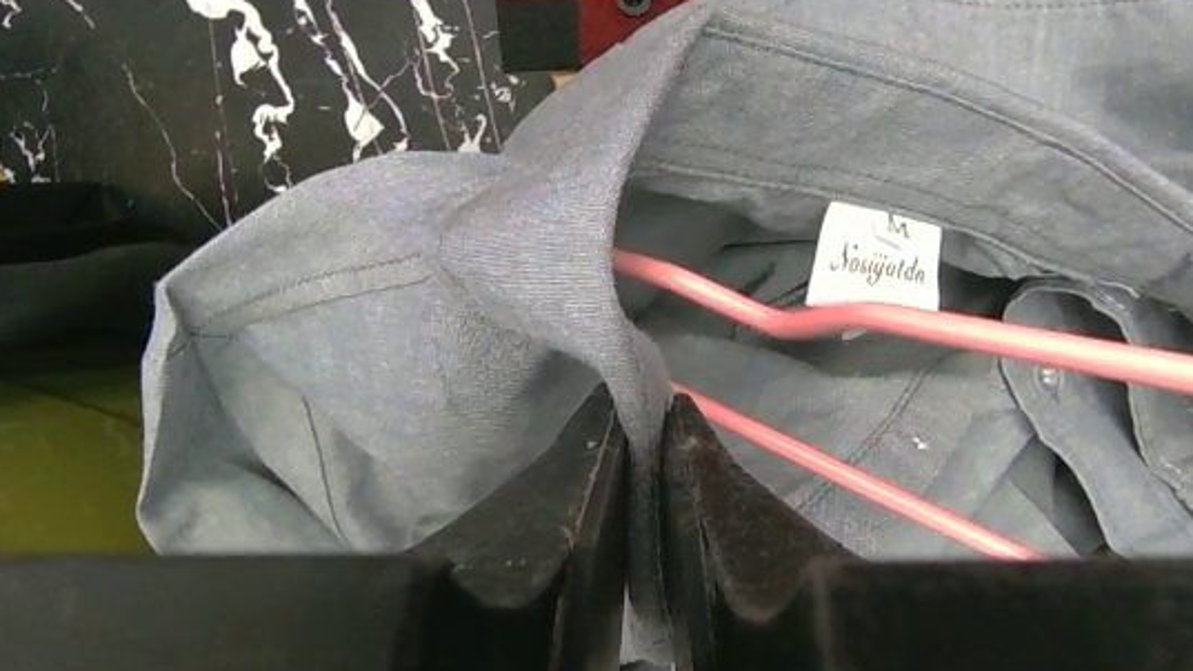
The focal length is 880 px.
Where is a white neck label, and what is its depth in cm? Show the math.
Location: (876, 256)
Edge pixels: (815, 253), (937, 258)
Apparent size = √((937 − 815)² + (258 − 253)²) = 122 px
Physical size ≈ 3.3 cm
Depth = focal length × physical size ÷ apparent size = 880 × 3.3 ÷ 122 = 23.8 cm
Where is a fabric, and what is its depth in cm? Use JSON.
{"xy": [1127, 116], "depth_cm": 23.5}
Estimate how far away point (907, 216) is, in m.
0.23
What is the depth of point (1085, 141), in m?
0.21
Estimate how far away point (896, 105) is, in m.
0.21
